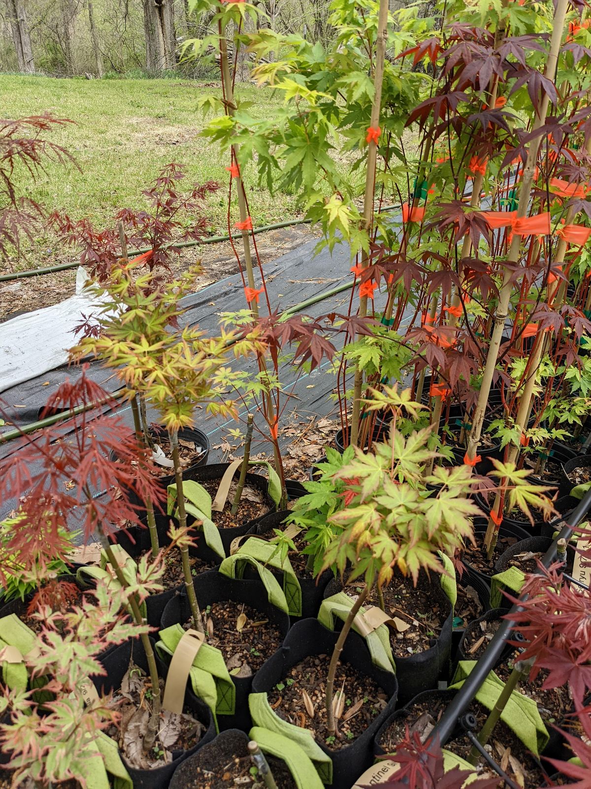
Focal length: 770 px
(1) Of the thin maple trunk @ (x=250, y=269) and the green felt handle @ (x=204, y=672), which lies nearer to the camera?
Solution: Closer: the green felt handle
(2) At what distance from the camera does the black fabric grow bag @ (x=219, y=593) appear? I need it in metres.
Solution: Somewhere near 1.51 meters.
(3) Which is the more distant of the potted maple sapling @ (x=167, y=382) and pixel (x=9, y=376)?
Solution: That's pixel (x=9, y=376).
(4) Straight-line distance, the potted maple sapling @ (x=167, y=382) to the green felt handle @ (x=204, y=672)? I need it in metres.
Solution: They're about 0.50 meters apart.
